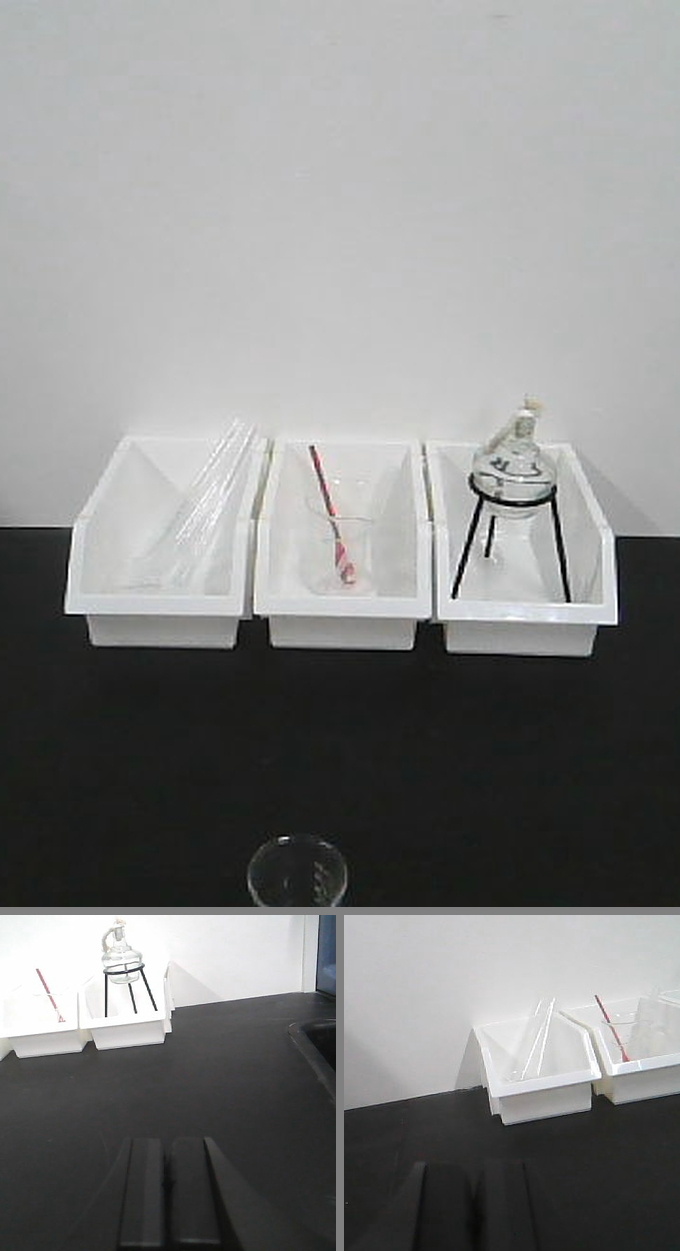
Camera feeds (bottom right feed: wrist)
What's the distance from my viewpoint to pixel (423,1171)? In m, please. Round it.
About 0.11 m.

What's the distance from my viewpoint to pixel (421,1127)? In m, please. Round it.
About 0.70 m.

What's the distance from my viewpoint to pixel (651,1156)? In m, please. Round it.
About 0.54 m.

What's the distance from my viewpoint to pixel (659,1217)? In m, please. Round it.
About 0.43 m.

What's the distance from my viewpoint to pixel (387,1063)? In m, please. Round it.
About 0.82 m.

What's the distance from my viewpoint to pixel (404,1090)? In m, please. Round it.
About 0.84 m.

